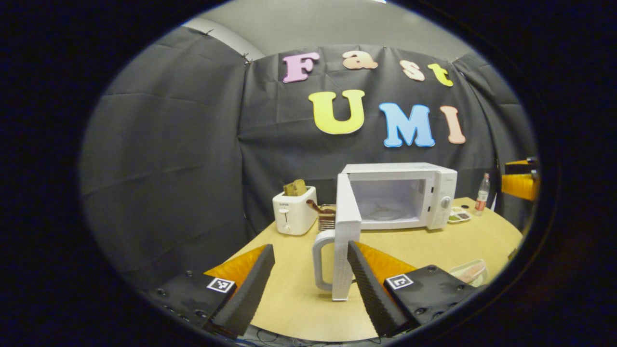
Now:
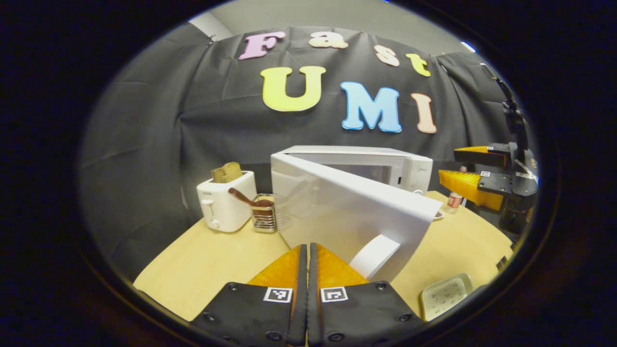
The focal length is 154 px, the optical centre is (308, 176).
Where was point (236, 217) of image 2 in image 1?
[305, 223]
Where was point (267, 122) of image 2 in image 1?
[320, 143]
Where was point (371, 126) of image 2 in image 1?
[409, 143]
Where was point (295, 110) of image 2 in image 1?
[344, 133]
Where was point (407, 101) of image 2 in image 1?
[437, 115]
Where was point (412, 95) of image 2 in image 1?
[441, 108]
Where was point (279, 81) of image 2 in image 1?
[327, 105]
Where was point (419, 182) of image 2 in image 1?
[447, 190]
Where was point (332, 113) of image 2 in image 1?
[374, 133]
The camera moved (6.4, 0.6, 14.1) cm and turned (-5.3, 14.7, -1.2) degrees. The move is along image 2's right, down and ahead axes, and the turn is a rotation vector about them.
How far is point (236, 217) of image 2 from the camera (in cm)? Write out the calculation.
Match in image 1: (305, 223)
Lens distortion: too large to triangulate
Estimated depth ≈ 44.5 cm
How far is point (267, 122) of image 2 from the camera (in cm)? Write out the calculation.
Match in image 1: (320, 143)
Lens distortion: too large to triangulate
Estimated depth ≈ 70.9 cm
